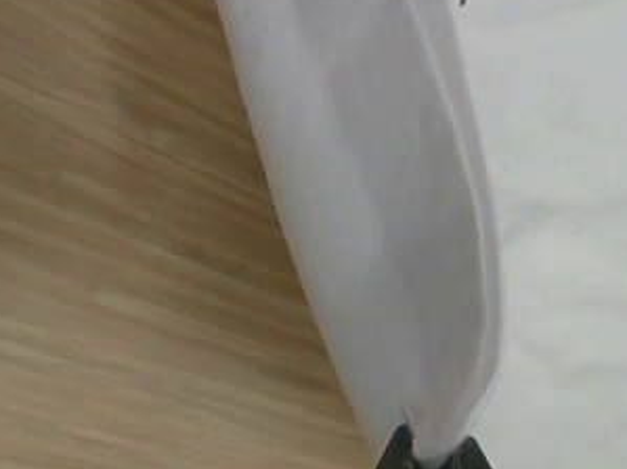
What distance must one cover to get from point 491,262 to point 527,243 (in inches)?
1.31

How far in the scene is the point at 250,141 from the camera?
271mm

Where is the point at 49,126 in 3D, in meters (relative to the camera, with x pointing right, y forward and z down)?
(-0.072, 0.248, -0.029)

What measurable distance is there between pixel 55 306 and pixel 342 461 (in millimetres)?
119

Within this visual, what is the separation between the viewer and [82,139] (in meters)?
0.252

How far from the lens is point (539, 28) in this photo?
301 millimetres

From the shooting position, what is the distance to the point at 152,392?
0.904ft

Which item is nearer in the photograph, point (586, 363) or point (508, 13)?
point (508, 13)

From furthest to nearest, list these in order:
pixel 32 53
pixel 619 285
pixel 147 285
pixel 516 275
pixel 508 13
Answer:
1. pixel 619 285
2. pixel 516 275
3. pixel 508 13
4. pixel 147 285
5. pixel 32 53

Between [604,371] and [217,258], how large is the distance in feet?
0.613

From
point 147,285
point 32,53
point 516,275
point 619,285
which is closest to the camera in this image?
point 32,53

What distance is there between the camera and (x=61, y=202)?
0.254 m

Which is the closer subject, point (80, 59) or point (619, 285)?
point (80, 59)

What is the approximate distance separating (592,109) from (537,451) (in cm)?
14.8

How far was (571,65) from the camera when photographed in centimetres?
31.0

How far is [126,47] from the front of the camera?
25.2 centimetres

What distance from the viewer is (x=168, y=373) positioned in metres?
0.276

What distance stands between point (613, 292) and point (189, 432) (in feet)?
0.614

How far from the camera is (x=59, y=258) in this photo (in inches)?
10.11

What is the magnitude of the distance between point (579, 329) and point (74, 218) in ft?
0.678

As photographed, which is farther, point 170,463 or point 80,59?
point 170,463

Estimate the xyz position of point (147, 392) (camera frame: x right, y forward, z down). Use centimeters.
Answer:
(-5.3, 27.5, 5.2)

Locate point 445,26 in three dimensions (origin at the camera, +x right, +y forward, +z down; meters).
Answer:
(0.044, 0.280, -0.069)
